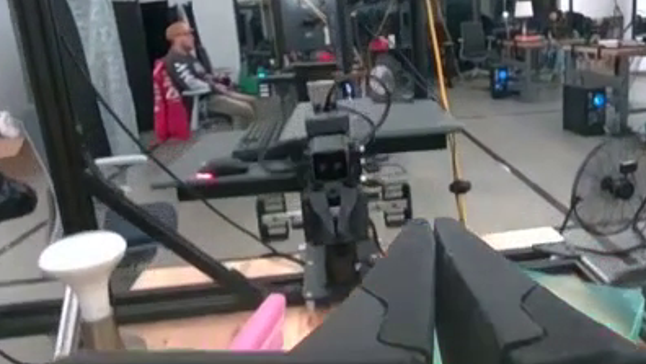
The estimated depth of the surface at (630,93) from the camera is 4.48 m.
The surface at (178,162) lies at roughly 1.48 m from the camera.
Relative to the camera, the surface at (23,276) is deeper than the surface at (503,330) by 3.21 m.
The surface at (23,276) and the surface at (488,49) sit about 4.60 m from each other.
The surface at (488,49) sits 5.49 m from the camera.
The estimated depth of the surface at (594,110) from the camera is 4.35 m.
